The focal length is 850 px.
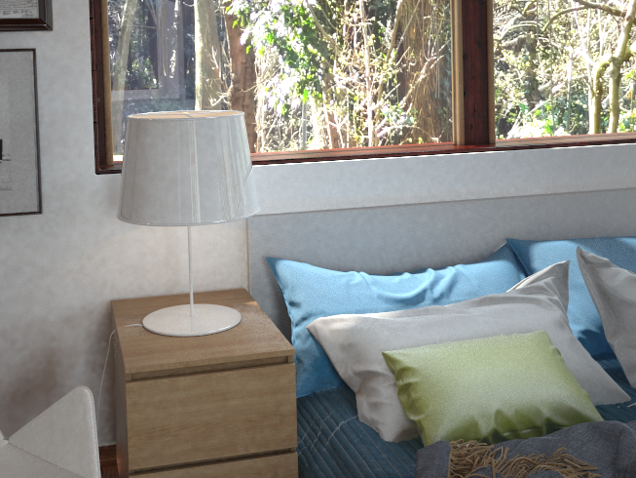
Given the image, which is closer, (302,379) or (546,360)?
(546,360)

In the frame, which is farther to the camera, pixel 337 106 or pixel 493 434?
pixel 337 106

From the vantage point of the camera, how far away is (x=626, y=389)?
99.7 inches

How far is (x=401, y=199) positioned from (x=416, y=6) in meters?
0.69

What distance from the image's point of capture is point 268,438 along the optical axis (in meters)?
2.26

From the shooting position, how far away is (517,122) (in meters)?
3.16

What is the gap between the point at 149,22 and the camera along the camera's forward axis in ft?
8.87

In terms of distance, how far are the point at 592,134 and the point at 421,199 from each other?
0.80 m

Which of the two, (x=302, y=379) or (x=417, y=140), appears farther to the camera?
(x=417, y=140)

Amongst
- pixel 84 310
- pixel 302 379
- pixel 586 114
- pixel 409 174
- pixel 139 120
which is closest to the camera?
pixel 139 120

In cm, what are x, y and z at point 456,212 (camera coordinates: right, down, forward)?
(47, -10, 296)

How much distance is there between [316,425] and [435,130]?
1183 mm

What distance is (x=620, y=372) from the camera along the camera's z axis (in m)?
2.67

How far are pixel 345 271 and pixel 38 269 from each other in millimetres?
956

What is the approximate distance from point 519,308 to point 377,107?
88 centimetres

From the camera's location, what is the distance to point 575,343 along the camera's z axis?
248 centimetres

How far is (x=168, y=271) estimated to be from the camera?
9.00 feet

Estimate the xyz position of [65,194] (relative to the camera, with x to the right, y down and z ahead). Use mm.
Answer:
(-779, -134, 2602)

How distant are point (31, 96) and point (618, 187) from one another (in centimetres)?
208

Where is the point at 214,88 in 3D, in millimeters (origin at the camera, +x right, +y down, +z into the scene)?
(-346, -502, 2810)

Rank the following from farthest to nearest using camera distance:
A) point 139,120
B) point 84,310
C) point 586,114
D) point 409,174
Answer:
1. point 586,114
2. point 409,174
3. point 84,310
4. point 139,120

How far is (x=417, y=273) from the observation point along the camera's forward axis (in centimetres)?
282

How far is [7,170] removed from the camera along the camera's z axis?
2.50 meters
